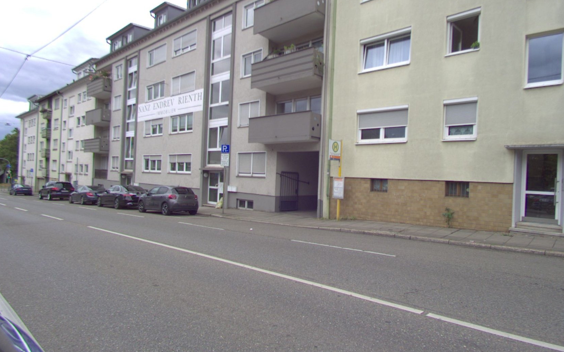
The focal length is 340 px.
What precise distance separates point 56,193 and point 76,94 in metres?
14.8

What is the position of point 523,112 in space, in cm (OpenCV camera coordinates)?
(730, -188, 1002)

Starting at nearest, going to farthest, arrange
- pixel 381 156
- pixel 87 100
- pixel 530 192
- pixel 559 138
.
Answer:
pixel 559 138 < pixel 530 192 < pixel 381 156 < pixel 87 100

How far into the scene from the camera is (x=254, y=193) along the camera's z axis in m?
18.3

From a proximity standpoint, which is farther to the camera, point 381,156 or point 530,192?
point 381,156

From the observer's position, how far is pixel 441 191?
38.1 feet

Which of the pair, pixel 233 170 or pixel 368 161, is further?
pixel 233 170

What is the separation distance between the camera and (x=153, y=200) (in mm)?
17262

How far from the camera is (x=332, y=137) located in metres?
14.8

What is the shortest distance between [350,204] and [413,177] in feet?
9.59

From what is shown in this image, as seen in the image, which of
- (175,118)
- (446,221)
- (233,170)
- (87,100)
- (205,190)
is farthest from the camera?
(87,100)

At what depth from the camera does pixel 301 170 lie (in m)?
18.7

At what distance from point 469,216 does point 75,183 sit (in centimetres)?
3551

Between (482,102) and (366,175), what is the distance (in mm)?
4757

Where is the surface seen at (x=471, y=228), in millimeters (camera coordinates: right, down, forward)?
(6237, 1669, 10959)

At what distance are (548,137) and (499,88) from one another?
2031 millimetres

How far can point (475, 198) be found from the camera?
1092cm

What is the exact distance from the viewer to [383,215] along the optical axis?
43.1 feet

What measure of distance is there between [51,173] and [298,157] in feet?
138

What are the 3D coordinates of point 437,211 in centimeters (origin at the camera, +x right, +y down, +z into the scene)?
(543, 120, 1171)

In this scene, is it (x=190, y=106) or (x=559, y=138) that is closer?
(x=559, y=138)

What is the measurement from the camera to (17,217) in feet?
49.4

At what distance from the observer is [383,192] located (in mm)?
13283
